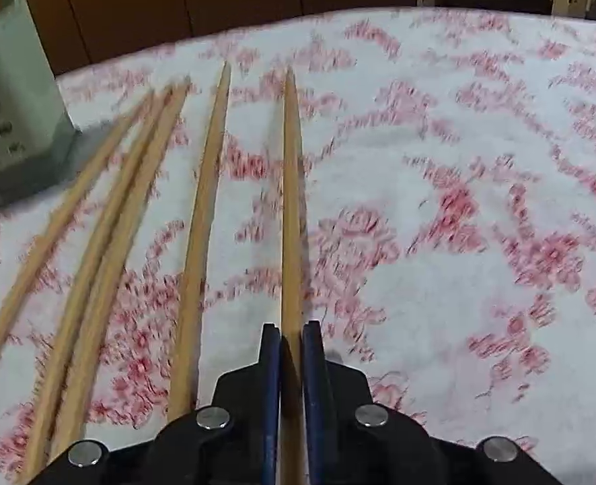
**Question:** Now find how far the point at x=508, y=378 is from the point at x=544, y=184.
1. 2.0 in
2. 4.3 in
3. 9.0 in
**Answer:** 2

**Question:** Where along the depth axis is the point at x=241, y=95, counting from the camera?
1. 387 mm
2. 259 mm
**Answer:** 2

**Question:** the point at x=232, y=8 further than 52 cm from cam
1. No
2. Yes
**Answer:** 2

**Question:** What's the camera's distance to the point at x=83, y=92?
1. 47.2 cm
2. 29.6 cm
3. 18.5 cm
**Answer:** 2

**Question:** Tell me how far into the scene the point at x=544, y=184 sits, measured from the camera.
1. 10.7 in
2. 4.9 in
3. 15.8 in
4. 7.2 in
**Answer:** 4

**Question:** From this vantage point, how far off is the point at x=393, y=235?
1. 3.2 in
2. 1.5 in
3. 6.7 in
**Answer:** 3

